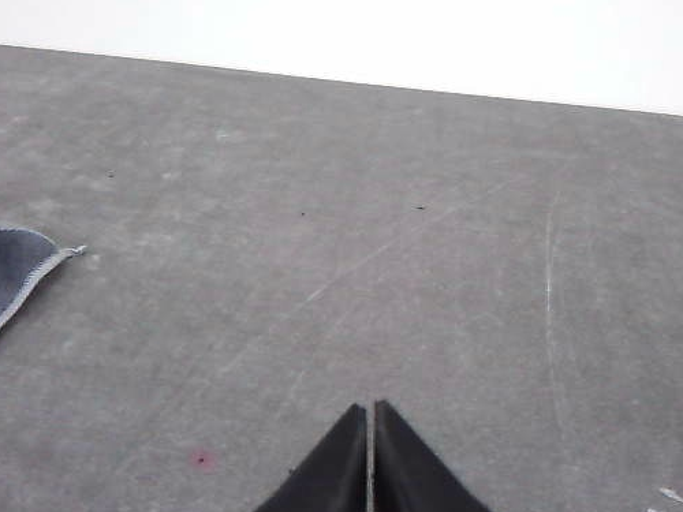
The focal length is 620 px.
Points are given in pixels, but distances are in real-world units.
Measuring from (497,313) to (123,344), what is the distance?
0.200 meters

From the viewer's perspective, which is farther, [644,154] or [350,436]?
[644,154]

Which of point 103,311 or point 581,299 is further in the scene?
point 581,299

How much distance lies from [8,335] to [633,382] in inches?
12.16

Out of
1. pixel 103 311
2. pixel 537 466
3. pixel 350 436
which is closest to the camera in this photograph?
pixel 350 436

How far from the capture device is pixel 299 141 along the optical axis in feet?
1.772

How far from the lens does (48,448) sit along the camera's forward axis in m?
0.250

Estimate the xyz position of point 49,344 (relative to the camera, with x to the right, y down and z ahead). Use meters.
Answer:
(-0.139, 0.043, 0.302)

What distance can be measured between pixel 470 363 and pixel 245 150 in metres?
0.287

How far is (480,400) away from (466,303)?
0.077 m

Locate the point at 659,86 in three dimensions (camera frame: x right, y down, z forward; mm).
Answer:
(345, -184, 667)

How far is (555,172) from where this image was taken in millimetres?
527

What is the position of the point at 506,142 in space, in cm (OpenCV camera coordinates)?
(15.4, -10.6, 57.6)

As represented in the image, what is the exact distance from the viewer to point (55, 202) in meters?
0.421

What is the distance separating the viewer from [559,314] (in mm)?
351

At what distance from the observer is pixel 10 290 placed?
1.094ft

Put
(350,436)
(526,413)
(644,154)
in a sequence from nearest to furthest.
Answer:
(350,436) < (526,413) < (644,154)

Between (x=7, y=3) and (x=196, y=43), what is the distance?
0.664 feet

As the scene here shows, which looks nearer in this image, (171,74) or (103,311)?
(103,311)

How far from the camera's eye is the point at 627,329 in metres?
0.342

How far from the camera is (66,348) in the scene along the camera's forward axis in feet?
0.984

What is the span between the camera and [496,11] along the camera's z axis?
2.119 feet

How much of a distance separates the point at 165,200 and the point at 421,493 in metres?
0.378
